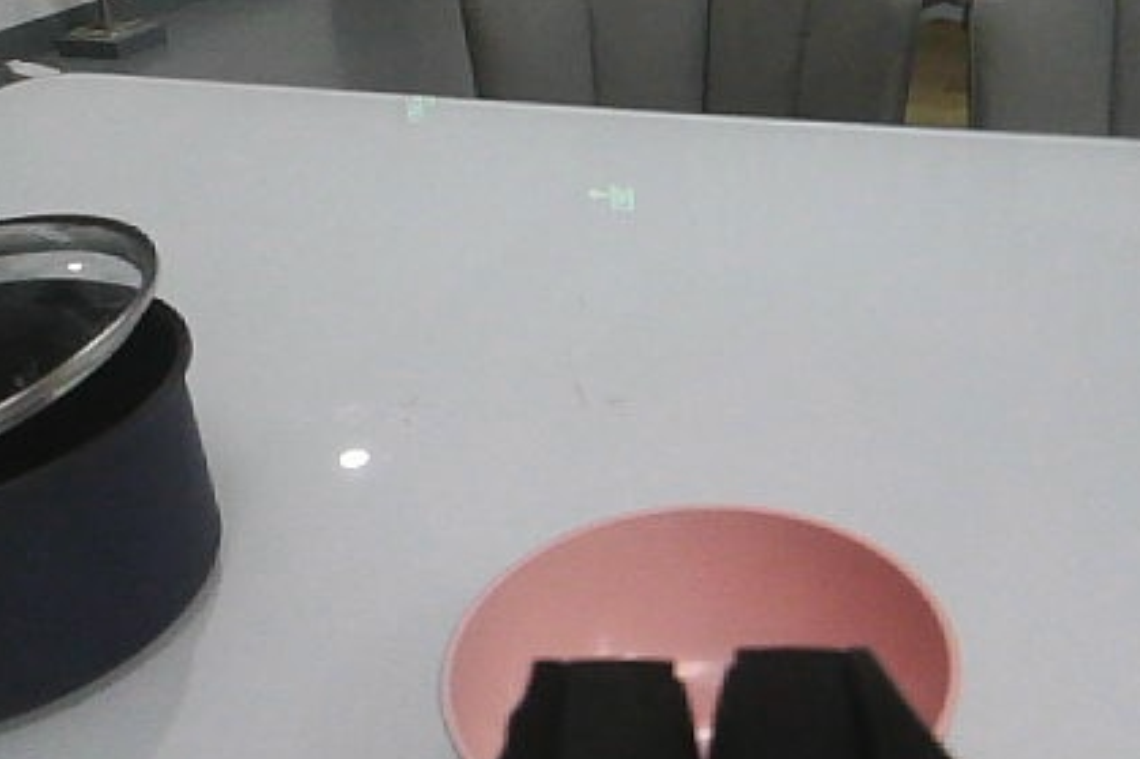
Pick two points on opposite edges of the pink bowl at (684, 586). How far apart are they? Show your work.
Physical span ≈ 13.3 cm
Opposite edges: (447, 655), (940, 608)
Span in the image = √((940 − 447)² + (655 − 608)²) = 495 px
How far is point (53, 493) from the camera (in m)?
0.39
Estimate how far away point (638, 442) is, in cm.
55.5
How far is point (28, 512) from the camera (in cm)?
39.0
